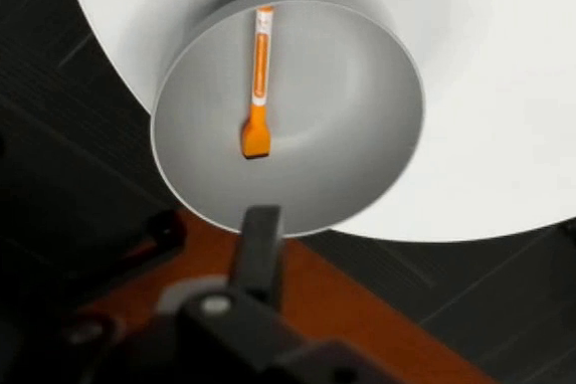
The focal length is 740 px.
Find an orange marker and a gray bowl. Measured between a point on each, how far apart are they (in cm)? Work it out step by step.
Orange marker: pixel (256, 137), depth: about 50.5 cm
Gray bowl: pixel (346, 89), depth: about 52.0 cm
Offset across the image: about 7.0 cm
Depth offset = 52.0 - 50.5 = 1.5 cm
Distance = sqrt(offset across the image^2 + depth offset^2) = sqrt(7.0^2 + 1.5^2) = 7.2 cm
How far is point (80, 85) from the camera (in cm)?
128.4
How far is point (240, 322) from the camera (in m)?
0.11
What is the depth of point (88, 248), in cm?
147.1
